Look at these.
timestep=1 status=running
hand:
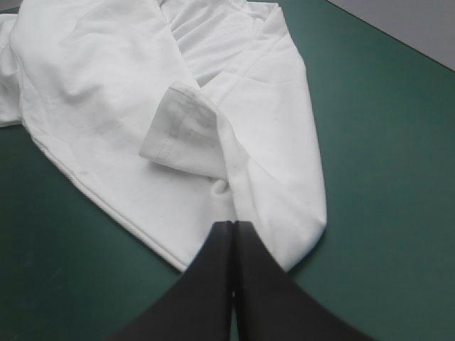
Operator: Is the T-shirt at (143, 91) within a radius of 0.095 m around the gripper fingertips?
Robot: no
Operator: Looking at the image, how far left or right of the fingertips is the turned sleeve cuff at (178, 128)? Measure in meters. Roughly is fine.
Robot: left: 0.04 m
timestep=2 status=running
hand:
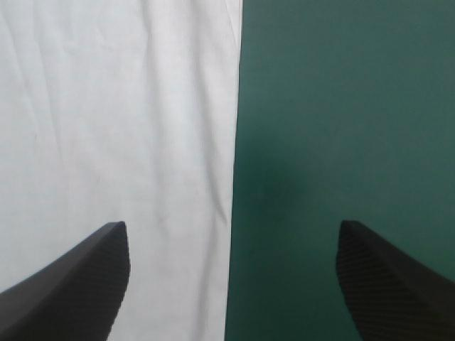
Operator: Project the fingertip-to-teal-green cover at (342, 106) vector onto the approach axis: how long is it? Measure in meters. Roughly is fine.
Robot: 0.14 m
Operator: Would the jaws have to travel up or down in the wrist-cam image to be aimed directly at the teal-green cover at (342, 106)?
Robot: up
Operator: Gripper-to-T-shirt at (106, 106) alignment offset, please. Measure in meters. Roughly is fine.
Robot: left: 0.09 m / up: 0.02 m
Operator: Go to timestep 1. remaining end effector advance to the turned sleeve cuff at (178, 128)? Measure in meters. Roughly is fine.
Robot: 0.14 m
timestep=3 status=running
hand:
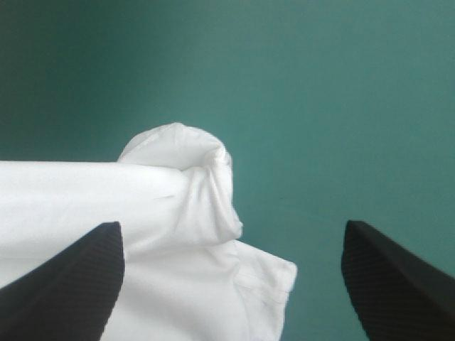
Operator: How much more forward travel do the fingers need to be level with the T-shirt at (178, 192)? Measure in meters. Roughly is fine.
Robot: 0.09 m
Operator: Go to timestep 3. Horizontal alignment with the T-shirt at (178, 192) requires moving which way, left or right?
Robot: left
